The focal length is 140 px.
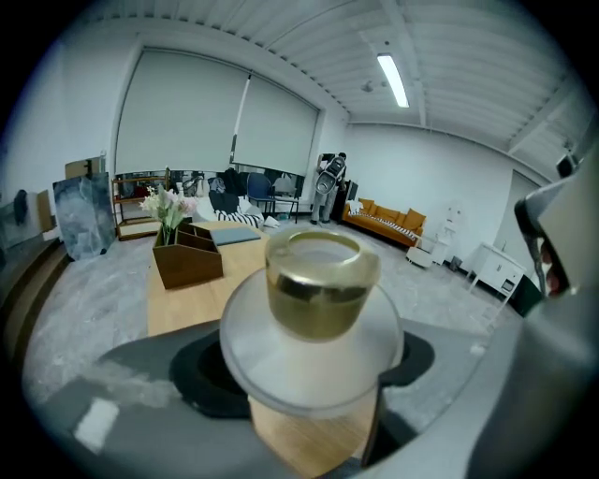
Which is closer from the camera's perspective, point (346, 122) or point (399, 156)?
point (399, 156)

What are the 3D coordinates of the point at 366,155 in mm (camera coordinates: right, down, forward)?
(1451, -2036, 2785)

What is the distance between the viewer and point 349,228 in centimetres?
290.9

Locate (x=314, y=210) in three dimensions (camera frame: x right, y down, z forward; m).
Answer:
(0.220, -0.624, 2.612)

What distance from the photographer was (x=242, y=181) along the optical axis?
2.100m

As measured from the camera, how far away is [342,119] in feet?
8.606

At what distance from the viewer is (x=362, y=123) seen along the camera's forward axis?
103.77 inches

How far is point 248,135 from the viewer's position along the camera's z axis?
73.01 inches

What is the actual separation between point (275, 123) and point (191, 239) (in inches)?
106.80

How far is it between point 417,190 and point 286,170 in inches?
104.97

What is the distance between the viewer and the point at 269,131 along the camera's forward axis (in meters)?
2.029

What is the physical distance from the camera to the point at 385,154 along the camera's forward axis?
252.5cm

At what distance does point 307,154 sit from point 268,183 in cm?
121.1

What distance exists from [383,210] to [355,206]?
0.605 meters

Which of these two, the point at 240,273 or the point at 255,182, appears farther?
the point at 255,182

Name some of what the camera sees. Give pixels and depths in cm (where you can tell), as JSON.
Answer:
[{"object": "organizer", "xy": [187, 258], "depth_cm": 26.4}, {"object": "gold cap", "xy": [321, 285]}]

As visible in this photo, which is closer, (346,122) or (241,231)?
(241,231)

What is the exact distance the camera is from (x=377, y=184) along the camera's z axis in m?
2.786
